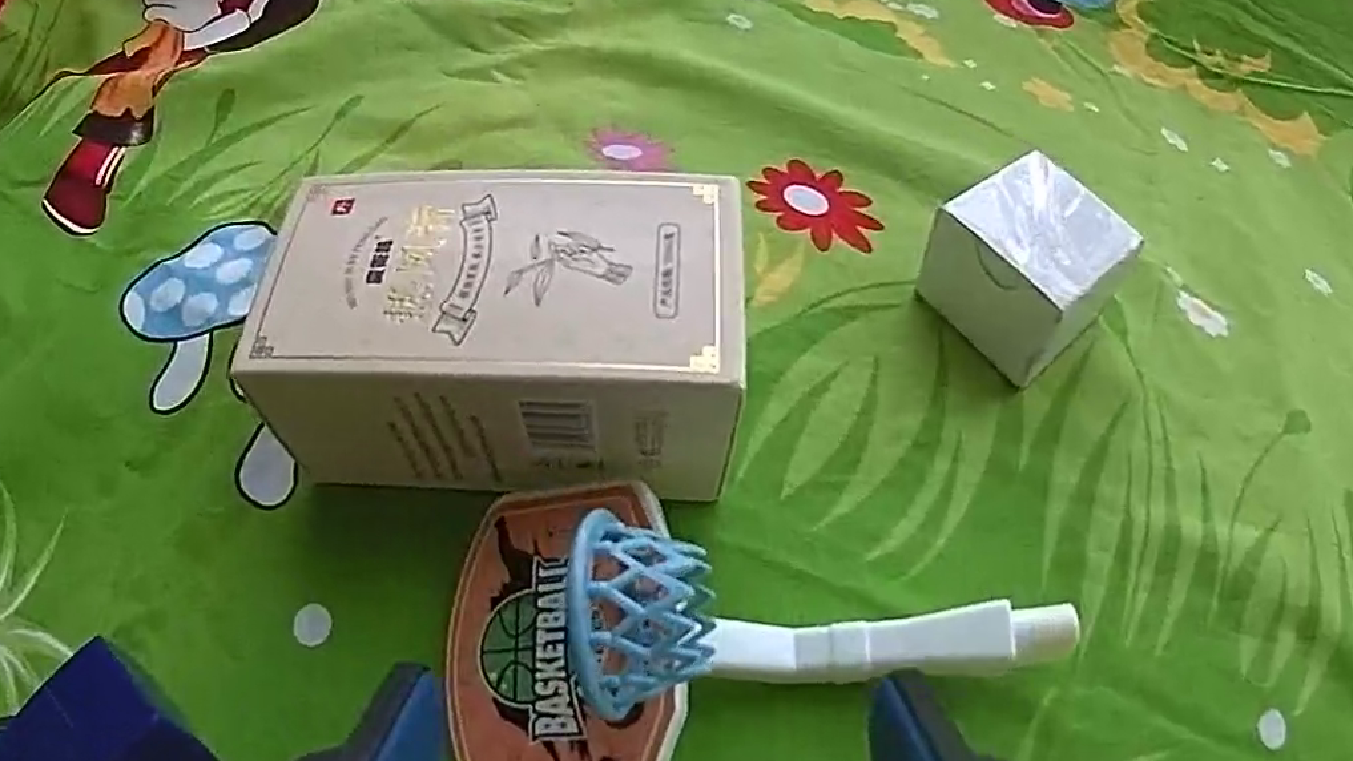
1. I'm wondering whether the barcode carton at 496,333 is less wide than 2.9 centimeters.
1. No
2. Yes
1.
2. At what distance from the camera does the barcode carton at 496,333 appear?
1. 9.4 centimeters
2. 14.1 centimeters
2.
